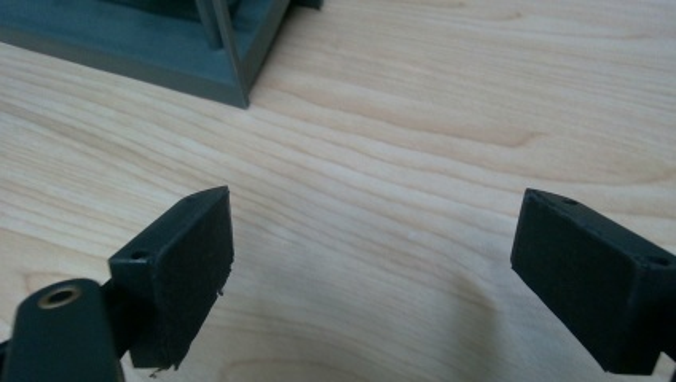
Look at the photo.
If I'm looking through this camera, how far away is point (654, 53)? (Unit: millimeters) 179
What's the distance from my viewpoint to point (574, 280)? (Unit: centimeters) 7.1
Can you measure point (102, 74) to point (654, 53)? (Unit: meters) 0.284
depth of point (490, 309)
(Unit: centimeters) 10.8
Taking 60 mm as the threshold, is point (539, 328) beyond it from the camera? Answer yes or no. yes
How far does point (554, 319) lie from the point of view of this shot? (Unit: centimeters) 10.5
